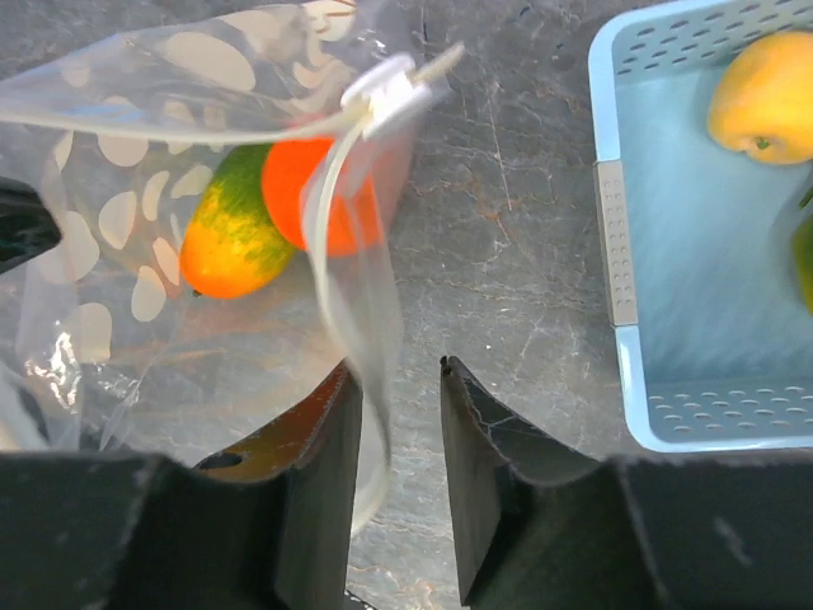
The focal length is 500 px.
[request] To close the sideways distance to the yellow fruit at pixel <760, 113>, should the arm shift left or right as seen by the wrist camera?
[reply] right
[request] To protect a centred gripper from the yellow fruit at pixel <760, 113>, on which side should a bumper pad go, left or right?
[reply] right
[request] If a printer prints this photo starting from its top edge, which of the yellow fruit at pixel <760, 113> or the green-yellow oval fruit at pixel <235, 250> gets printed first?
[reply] the yellow fruit
